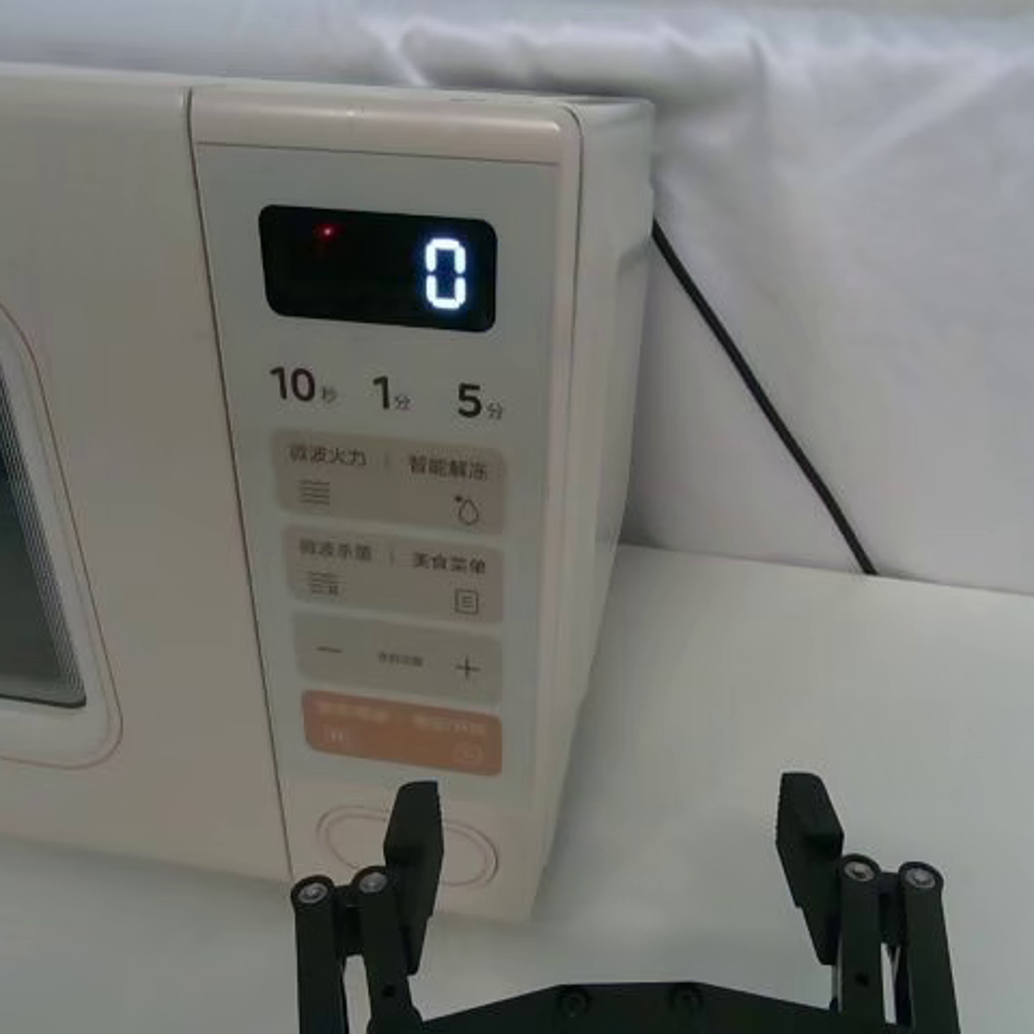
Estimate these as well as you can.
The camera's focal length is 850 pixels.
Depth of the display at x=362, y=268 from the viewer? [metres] 0.184 m
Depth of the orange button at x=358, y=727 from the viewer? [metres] 0.244 m
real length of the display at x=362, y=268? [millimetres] 52 mm
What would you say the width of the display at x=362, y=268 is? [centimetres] 2.3 cm
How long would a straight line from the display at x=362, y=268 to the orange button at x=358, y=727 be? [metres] 0.130 m
